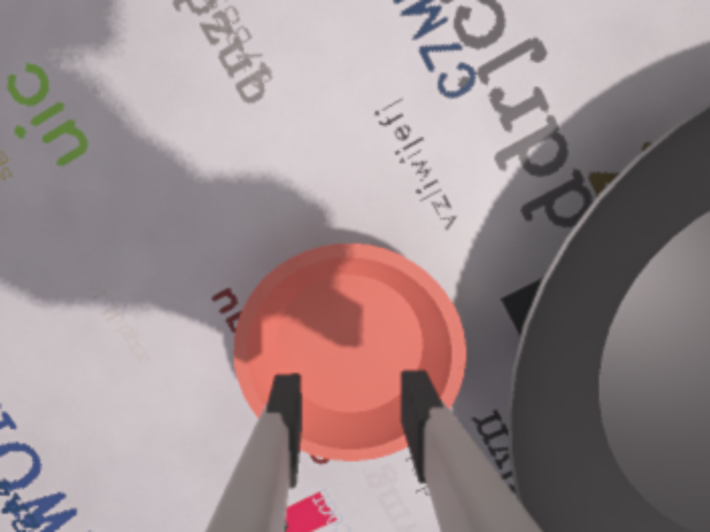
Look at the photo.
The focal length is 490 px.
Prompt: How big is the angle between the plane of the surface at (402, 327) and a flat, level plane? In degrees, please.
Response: 0

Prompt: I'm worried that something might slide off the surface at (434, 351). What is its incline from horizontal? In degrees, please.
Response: 46

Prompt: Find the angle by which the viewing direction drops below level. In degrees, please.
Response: 75

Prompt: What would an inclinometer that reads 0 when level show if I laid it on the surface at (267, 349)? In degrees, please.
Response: 45

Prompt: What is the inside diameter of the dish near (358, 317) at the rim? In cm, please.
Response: 7.0

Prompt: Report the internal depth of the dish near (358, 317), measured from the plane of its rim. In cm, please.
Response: 1.0

